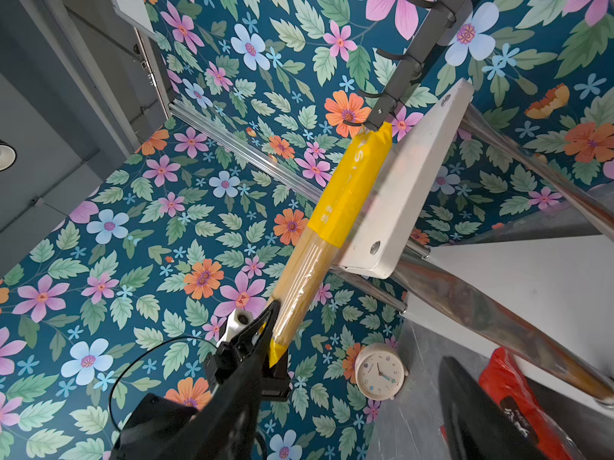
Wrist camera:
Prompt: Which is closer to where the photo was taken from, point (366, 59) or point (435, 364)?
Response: Point (366, 59).

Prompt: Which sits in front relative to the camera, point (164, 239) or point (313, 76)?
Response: Point (313, 76).

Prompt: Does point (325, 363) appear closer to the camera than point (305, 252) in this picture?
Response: Nope.

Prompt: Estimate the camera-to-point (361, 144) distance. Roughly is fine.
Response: Around 0.30 m.

